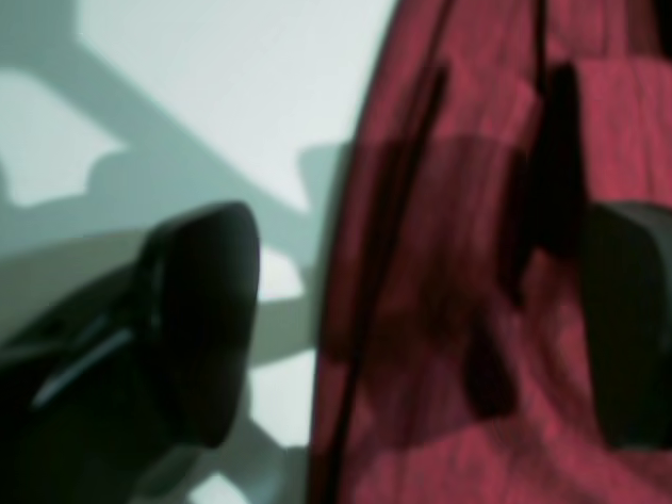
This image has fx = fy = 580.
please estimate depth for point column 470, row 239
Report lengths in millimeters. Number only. 138
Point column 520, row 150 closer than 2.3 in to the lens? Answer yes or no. no
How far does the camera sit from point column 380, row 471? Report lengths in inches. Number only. 5.6
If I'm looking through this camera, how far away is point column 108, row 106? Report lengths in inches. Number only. 5.1
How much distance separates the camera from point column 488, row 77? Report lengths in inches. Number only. 5.4
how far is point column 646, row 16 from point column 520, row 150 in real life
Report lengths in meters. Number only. 0.052
